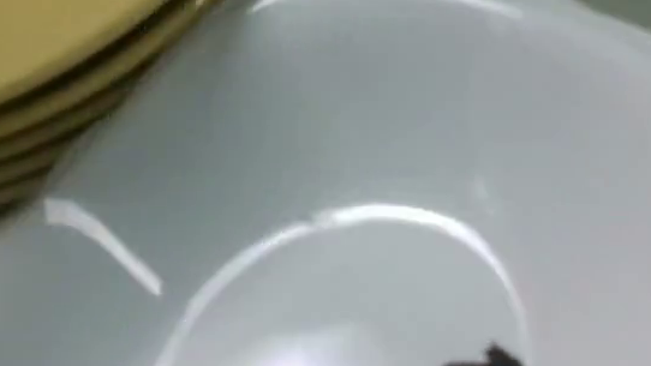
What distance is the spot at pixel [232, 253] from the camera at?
about 20.9cm

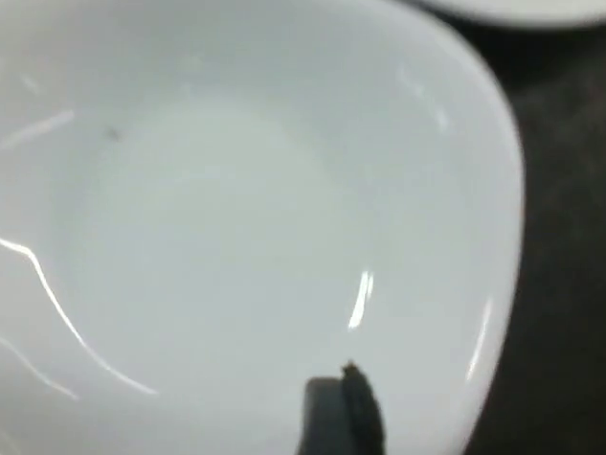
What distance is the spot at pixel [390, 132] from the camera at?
about 19.2cm

